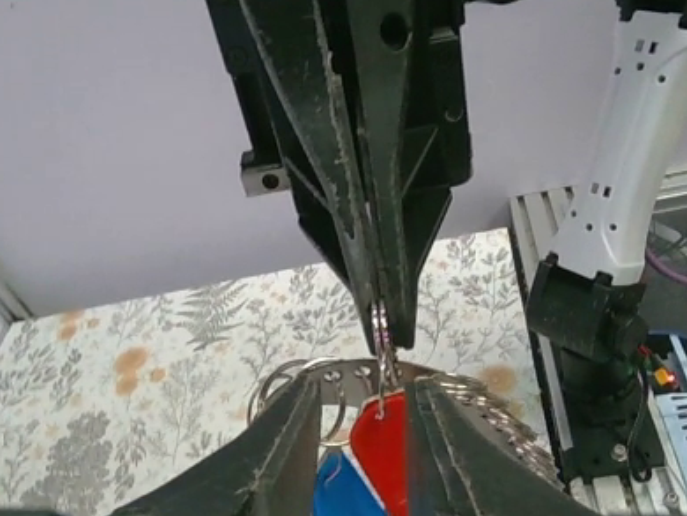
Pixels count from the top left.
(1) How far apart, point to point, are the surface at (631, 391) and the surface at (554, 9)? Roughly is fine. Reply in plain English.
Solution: The segment joining the surface at (631, 391) and the surface at (554, 9) has a length of 0.41 m.
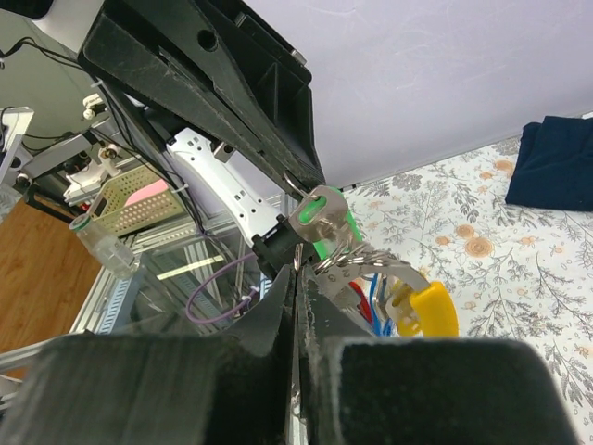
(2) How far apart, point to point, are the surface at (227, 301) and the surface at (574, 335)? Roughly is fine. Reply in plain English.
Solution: The segment joining the surface at (227, 301) and the surface at (574, 335) has a length of 0.53 m.
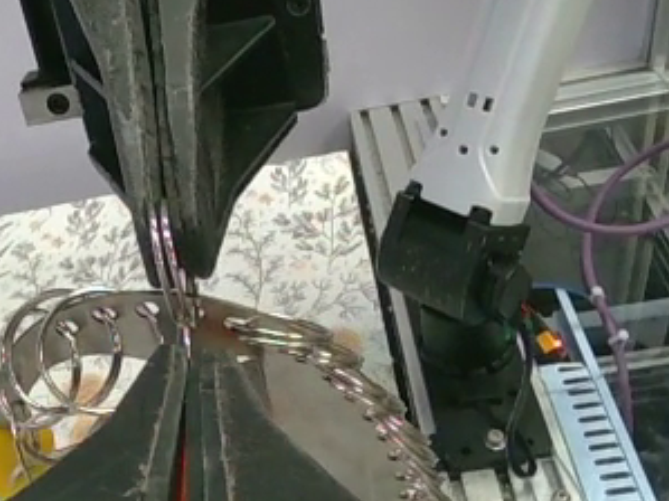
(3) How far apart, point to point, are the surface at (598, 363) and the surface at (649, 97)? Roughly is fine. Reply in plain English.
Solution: The segment joining the surface at (598, 363) and the surface at (649, 97) has a length of 0.32 m.
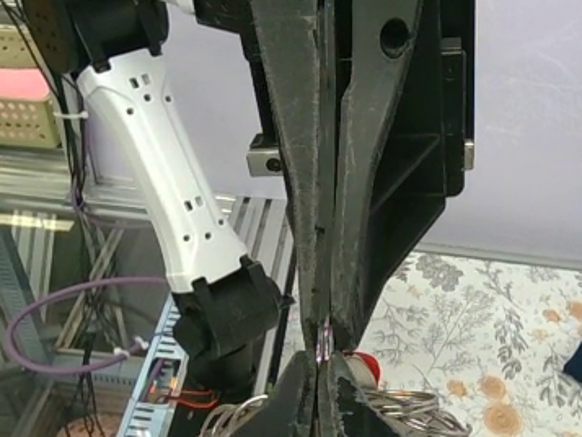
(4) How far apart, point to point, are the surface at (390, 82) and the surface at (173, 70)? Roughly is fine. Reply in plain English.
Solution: The segment joining the surface at (390, 82) and the surface at (173, 70) has a length of 0.67 m.
